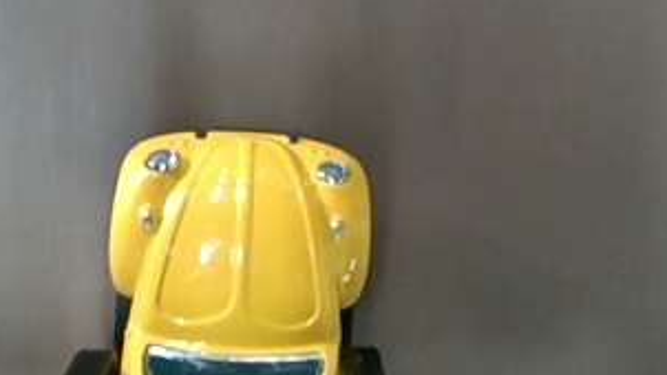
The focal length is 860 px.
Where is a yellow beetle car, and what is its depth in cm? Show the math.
Pixel: (239, 228)
Edge pixels: (122, 359), (338, 368)
Size in pixels = √((338 − 122)² + (368 − 359)²) = 216 px
Physical size ≈ 3.5 cm
Depth = focal length × physical size ÷ size in pixels = 860 × 3.5 ÷ 216 = 13.9 cm
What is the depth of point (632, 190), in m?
0.168
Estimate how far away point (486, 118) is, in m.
0.165
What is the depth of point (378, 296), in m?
0.166
